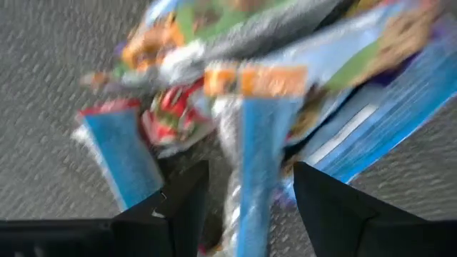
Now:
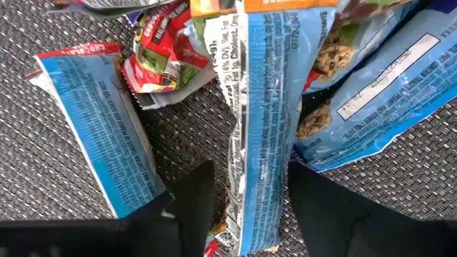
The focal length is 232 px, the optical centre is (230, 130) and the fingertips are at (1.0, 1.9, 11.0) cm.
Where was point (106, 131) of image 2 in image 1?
[130, 173]
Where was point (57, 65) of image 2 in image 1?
[96, 121]
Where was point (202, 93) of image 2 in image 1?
[204, 142]
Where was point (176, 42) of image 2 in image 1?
[186, 107]
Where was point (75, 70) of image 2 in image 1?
[109, 125]
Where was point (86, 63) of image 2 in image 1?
[116, 119]
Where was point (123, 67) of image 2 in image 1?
[141, 120]
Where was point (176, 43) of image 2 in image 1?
[186, 108]
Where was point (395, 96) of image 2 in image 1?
[349, 147]
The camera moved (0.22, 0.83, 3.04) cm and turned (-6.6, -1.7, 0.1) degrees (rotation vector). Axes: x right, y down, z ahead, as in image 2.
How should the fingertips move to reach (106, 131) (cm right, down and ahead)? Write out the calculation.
Same point in image 1: (130, 173)
Lens distortion: small
Without the rotation = (130, 173) rotated by (6.6, 1.7, -0.1) degrees = (139, 146)
Disparity in x = 139 - 106 = 33 px
Pixels from centre = 139 - 230 = -91 px
Depth = (focal length × move right - pixels from centre × move ahead) / disparity = (232 × 0.22 - (-91) × 3.04) / 33 = (51.04 - (-276.64)) / 33 = 327.68 / 33 = 9.9 cm
Right of the camera = (x - centre x) × depth / focal length = (106 - 230) × 9.9 / 232 = -5.3 cm
Down from the camera = (y - centre y) × depth / focal length = (131 - 130) × 9.9 / 232 = 0.0 cm
From the fingertips = (right, down, depth) - fingertips = (-5.3, 0.0, 9.9) - (1.0, 1.9, 11.0) = (-6.3, -1.9, -1.1) cm
Between the fingers? no
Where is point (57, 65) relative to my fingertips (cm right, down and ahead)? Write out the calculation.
Same point in image 1: (96, 121)
Lens distortion: small
Without the rotation = (96, 121) rotated by (6.6, 1.7, -0.1) degrees = (104, 95)
Disparity in x = 104 - 57 = 47 px
Pixels from centre = 104 - 230 = -126 px
Depth = (focal length × move right - pixels from centre × move ahead) / disparity = (232 × 0.22 - (-126) × 3.04) / 47 = (51.04 - (-383.04)) / 47 = 434.08 / 47 = 9.2 cm
Right of the camera = (x - centre x) × depth / focal length = (57 - 230) × 9.2 / 232 = -6.9 cm
Down from the camera = (y - centre y) × depth / focal length = (65 - 130) × 9.2 / 232 = -2.6 cm
From the fingertips = (right, down, depth) - fingertips = (-6.9, -2.6, 9.2) - (1.0, 1.9, 11.0) = (-7.9, -4.5, -1.8) cm
Between the fingers? no
